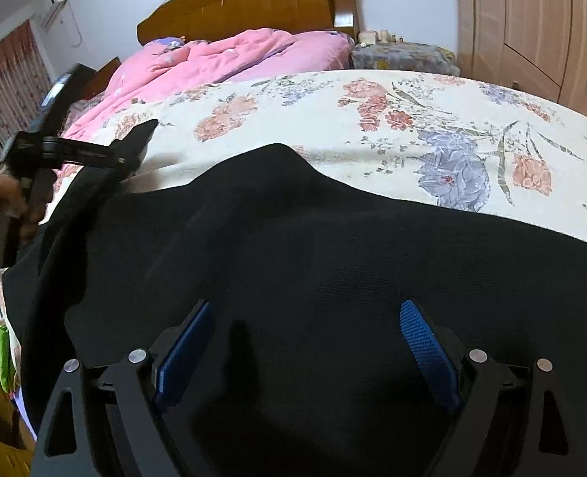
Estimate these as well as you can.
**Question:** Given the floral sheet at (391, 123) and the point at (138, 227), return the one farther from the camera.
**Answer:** the floral sheet at (391, 123)

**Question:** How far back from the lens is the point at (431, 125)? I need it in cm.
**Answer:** ~20.4 cm

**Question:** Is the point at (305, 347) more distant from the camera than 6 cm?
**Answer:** yes

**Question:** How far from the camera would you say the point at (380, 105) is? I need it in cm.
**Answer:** ~24.1 cm

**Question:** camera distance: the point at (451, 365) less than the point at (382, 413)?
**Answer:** yes

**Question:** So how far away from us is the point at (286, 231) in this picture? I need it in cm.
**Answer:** ~14.5 cm

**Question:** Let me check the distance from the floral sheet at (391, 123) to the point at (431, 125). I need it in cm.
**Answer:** ~4.0 cm

